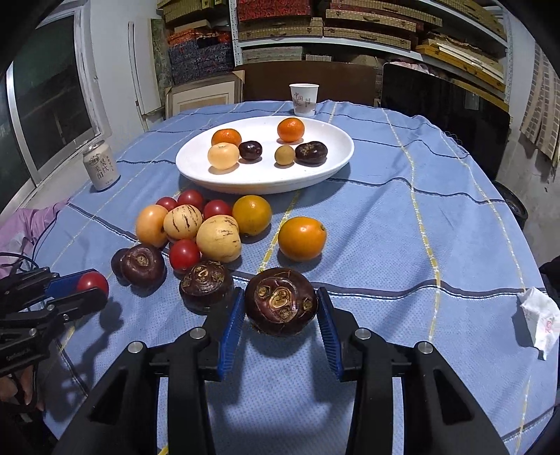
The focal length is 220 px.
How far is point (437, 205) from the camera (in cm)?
22.6
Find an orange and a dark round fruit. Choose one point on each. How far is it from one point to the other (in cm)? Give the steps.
Orange: at (302, 237), depth ≈ 16.3 cm
Dark round fruit: at (280, 300), depth ≈ 11.0 cm
Gap in the image plane ≈ 3.7 cm
Depth gap = 16.3 - 11.0 = 5.3 cm
Distance = √(gap in the image plane² + depth gap²) = √(3.7² + 5.3²) = 6.5 cm
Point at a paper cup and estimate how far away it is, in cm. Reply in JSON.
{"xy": [304, 93], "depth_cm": 43.4}
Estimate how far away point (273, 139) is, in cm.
35.3
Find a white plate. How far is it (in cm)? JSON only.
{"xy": [236, 183], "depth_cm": 20.3}
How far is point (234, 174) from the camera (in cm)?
27.2
